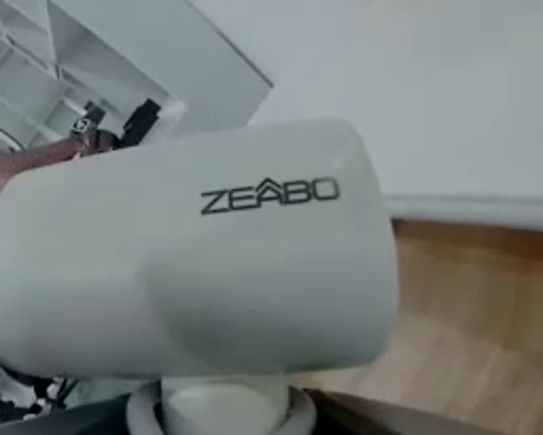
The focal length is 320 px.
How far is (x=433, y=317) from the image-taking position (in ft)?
0.865

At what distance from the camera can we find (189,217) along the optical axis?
0.235ft

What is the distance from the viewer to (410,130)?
0.219 metres

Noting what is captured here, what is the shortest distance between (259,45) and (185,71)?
0.223 meters

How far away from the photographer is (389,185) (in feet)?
0.671

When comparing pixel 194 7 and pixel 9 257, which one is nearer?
pixel 9 257

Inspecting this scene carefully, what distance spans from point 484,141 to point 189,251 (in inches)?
7.20

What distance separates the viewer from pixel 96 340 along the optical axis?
0.227ft

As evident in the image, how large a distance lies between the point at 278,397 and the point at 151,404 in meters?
0.035

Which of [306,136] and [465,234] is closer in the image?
[306,136]

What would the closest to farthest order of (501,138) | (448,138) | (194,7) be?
(501,138), (448,138), (194,7)

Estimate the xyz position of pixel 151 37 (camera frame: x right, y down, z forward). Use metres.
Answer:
(-0.320, -0.505, 0.784)

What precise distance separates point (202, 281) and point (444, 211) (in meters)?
0.155

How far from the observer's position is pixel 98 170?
0.262ft

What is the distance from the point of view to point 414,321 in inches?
10.73

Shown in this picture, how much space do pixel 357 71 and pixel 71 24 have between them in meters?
1.154

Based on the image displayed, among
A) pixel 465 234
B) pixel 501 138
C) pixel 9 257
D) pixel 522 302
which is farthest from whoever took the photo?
pixel 465 234

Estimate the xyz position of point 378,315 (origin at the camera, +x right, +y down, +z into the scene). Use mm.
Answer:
(26, 23, 73)

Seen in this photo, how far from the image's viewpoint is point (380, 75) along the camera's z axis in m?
0.283

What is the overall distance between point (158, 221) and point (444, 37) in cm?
29.6

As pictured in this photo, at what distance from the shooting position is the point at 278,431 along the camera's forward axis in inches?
2.93

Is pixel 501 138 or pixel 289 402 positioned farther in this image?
pixel 501 138

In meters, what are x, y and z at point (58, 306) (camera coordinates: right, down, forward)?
(-0.053, 0.022, 0.067)
